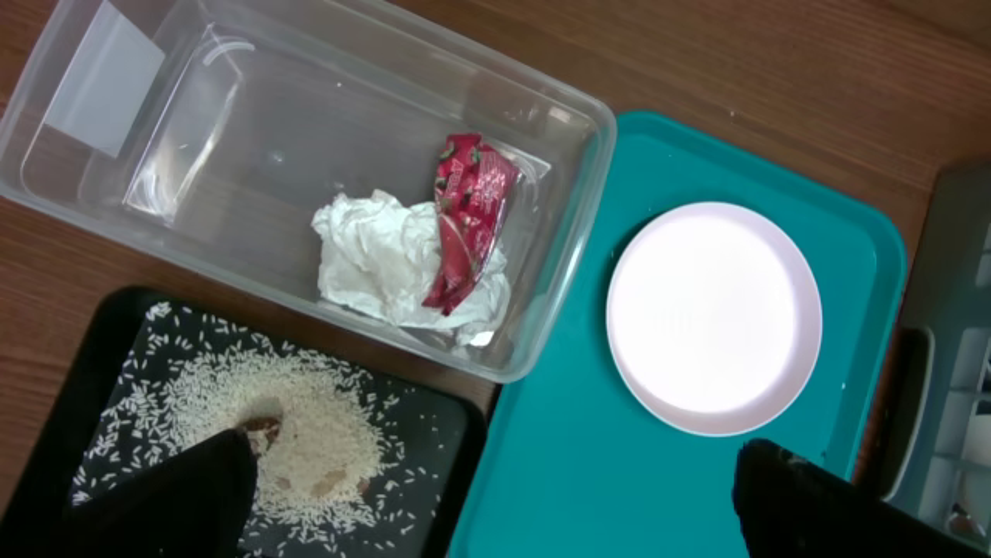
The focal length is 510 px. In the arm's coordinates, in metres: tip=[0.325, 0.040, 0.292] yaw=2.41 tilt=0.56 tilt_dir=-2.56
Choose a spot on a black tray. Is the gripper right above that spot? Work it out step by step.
Black tray: pixel (39, 502)
Where the gripper would land: (437, 363)
Gap right in the image: about -0.262 m
Gap up in the image: about -0.098 m
Image right, in the arm's axes = (cos(yaw), sin(yaw)) = (cos(2.41), sin(2.41)) = (-0.744, 0.668)
Image up, in the arm's axes = (-sin(yaw), cos(yaw)) = (-0.668, -0.744)
Move = gap right * image right + gap up * image up = -0.262 * (-0.744, 0.668) + (-0.098) * (-0.668, -0.744) = (0.260, -0.102) m
Target = tip + move = (0.325, 0.040) + (0.260, -0.102) = (0.585, -0.062) m
Length of the move = sqrt(0.260^2 + (-0.102)^2) = 0.279 m
Lined up (within 0.02 m)? 0.279 >= 0.02, so no
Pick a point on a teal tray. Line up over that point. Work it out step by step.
Teal tray: pixel (600, 485)
Where the gripper would land: (437, 363)
Gap right in the image: about 0.133 m
Gap up in the image: about -0.102 m
Image right, in the arm's axes = (cos(yaw), sin(yaw)) = (cos(2.41), sin(2.41)) = (-0.744, 0.668)
Image up, in the arm's axes = (-sin(yaw), cos(yaw)) = (-0.668, -0.744)
Move = gap right * image right + gap up * image up = 0.133 * (-0.744, 0.668) + (-0.102) * (-0.668, -0.744) = (-0.031, 0.165) m
Target = tip + move = (0.325, 0.040) + (-0.031, 0.165) = (0.294, 0.205) m
Length of the move = sqrt((-0.031)^2 + 0.165^2) = 0.168 m
Lined up to begin with (within 0.02 m)? 0.168 >= 0.02, so no
